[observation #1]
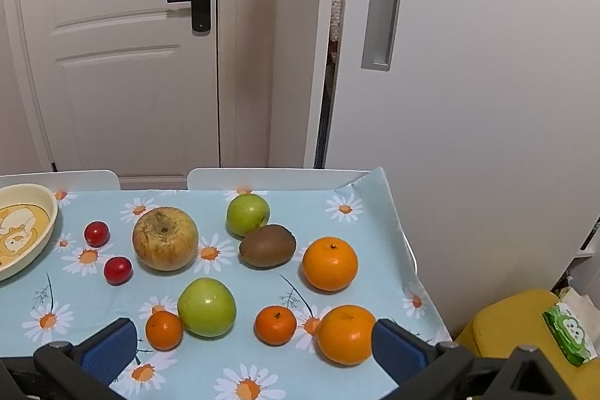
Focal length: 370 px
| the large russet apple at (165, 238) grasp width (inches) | 3 |
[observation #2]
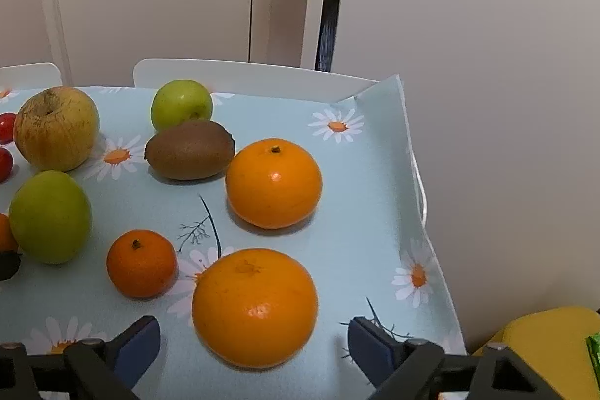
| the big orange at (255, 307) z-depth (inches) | 6 |
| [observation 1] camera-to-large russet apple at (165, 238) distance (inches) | 15 |
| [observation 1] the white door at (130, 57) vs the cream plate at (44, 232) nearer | cream plate |
